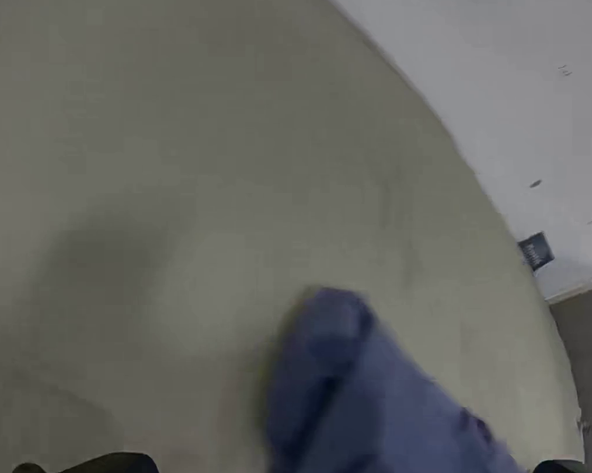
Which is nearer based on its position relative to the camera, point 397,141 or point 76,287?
point 76,287

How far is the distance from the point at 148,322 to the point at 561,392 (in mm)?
1037

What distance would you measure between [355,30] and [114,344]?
850 millimetres

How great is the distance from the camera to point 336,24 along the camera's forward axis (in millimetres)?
589

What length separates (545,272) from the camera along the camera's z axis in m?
1.165

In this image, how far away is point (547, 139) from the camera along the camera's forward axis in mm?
881

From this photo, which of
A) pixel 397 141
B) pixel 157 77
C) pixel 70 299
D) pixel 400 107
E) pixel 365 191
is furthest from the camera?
pixel 400 107

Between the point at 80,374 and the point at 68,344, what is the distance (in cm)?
1.0

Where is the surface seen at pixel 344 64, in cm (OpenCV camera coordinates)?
(6.2, -25.7, 45.2)

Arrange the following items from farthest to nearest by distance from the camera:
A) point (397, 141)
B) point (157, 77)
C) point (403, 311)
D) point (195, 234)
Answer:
point (397, 141)
point (403, 311)
point (157, 77)
point (195, 234)

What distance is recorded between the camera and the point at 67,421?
7.7 cm

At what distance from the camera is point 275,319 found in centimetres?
15.5

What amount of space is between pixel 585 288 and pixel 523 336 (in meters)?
0.981

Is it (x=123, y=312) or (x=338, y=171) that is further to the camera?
(x=338, y=171)

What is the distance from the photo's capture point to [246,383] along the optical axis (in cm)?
12.8

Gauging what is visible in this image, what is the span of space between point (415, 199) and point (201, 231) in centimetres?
28.8

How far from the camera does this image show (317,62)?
0.374m

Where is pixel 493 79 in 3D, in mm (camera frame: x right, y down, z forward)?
(575, -524, 845)

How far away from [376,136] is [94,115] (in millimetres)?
311

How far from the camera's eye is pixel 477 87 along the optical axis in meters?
0.878

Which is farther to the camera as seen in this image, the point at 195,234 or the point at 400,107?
the point at 400,107

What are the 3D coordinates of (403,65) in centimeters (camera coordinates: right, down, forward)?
(30.4, -54.5, 91.7)

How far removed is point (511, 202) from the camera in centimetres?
105.9
